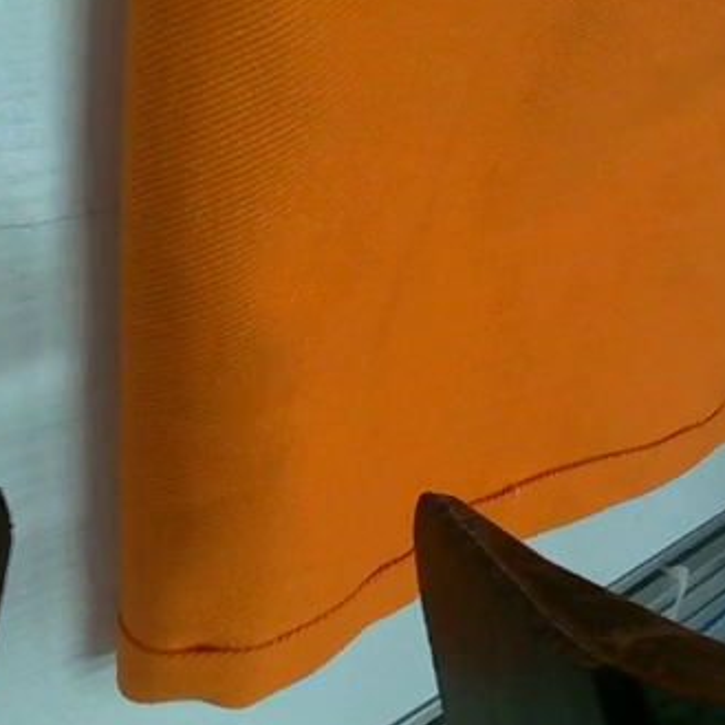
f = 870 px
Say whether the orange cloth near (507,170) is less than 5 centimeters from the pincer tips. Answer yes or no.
no
